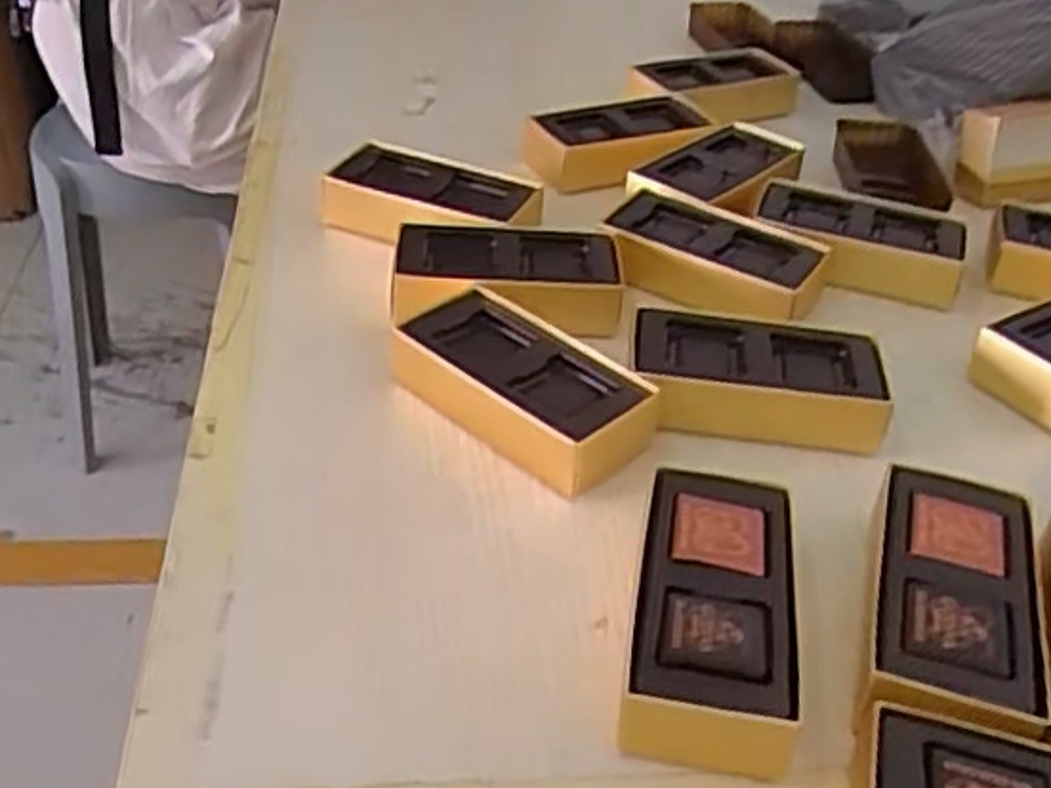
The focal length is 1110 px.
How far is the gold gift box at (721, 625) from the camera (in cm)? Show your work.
Edge pixels: (741, 478), (700, 770)
True size ≈ 10.4 cm
Apparent size = √((741 - 700)² + (770 - 478)²) = 295 px
Distance from the camera = focal length · true size / apparent size = 1110 · 10.4 / 295 = 39.1 cm
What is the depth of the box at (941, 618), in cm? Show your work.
Edge pixels: (951, 476), (953, 718)
True size ≈ 8.6 cm
Apparent size = √((953 - 951)² + (718 - 476)²) = 242 px
Distance from the camera = focal length · true size / apparent size = 1110 · 8.6 / 242 = 39.4 cm
